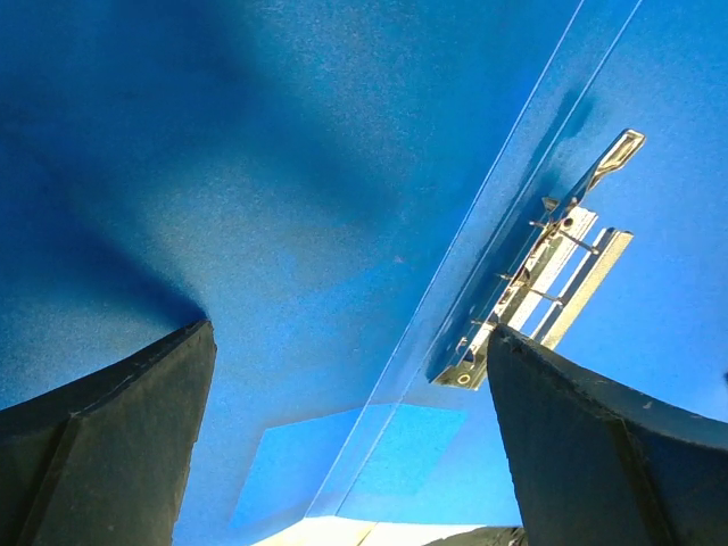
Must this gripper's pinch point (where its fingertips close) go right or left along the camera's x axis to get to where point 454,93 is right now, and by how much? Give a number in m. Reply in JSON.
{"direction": "right", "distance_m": 0.032}

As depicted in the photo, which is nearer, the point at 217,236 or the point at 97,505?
the point at 97,505

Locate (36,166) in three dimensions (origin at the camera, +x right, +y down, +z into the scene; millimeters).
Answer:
(-68, -22, 99)

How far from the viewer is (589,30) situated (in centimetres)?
15.5

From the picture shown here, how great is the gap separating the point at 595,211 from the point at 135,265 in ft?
0.582

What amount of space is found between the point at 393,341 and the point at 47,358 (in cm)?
12.4

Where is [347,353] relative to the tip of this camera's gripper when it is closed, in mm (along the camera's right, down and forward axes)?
(-1, 13, 49)

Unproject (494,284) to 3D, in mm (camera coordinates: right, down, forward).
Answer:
(51, 5, 196)

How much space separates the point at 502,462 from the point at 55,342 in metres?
0.285

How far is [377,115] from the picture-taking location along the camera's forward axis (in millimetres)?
136

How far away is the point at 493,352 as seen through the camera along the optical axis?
0.471 feet

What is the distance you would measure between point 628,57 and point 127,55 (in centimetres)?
16.0

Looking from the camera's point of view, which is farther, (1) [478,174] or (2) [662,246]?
(2) [662,246]

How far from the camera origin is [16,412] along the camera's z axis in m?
0.080

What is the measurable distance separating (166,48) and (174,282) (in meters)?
0.062

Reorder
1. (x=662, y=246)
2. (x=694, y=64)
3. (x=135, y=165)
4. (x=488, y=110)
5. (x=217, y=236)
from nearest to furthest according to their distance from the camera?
(x=135, y=165), (x=217, y=236), (x=488, y=110), (x=694, y=64), (x=662, y=246)

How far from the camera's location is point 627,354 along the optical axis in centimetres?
25.9

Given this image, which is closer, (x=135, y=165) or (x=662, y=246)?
(x=135, y=165)

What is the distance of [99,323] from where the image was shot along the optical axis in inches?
5.09

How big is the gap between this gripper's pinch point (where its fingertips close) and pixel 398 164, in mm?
56

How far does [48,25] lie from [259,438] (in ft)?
0.538

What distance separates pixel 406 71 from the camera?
0.431ft

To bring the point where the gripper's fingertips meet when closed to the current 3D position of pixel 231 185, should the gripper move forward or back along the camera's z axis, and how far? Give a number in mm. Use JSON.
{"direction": "back", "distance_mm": 24}

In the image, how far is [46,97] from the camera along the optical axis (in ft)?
0.302

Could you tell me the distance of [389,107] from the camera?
0.138m

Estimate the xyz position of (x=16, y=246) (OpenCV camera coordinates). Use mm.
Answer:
(-78, -6, 106)

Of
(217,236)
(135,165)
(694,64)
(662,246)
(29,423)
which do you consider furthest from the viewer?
(662,246)
